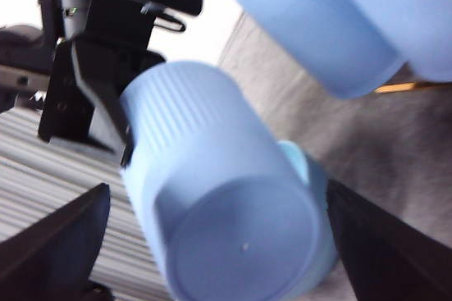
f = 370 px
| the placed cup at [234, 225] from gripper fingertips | 0.9 inches. |
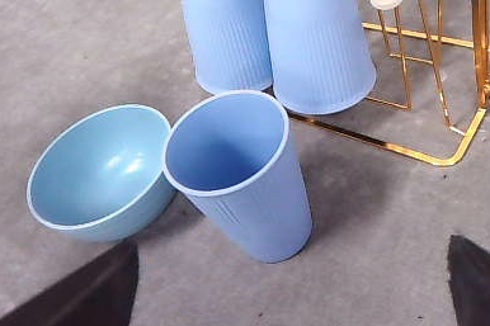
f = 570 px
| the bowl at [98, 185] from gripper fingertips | 15.8 inches. |
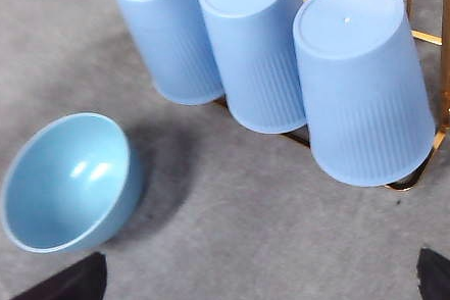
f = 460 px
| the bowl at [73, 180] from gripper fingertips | 13.6 inches. |
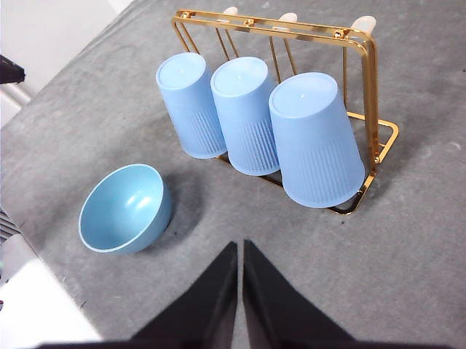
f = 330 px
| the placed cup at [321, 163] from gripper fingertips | 6.7 inches. |
